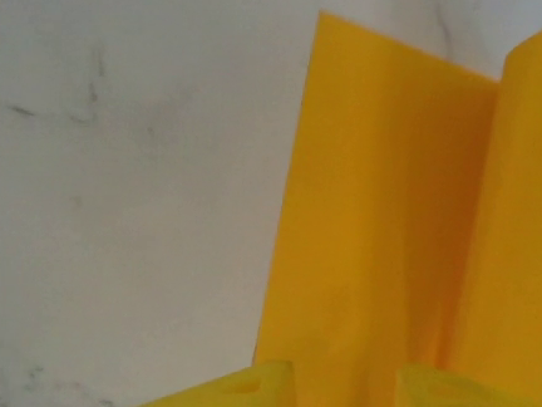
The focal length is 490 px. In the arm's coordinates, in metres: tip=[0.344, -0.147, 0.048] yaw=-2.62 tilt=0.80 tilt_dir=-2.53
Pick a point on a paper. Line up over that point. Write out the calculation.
Paper: pixel (418, 210)
Going straight down, the gripper lands at: (238, 310)
Error right in the picture: about 0.065 m
Error up in the picture: about 0.007 m
Picture right, in the arm's axes = (cos(yaw), sin(yaw)) = (cos(-2.62), sin(-2.62)) = (-0.867, -0.498)
Picture up, in the arm's axes = (-sin(yaw), cos(yaw)) = (0.498, -0.867)
Move = error right * picture right + error up * picture up = 0.065 * (-0.867, -0.498) + 0.007 * (0.498, -0.867) = (-0.053, -0.038) m
Target = tip + move = (0.344, -0.147) + (-0.053, -0.038) = (0.291, -0.185) m
Length of the move = sqrt((-0.053)^2 + (-0.038)^2) = 0.065 m
Lined up already (within 0.02 m)? 0.065 >= 0.02, so no
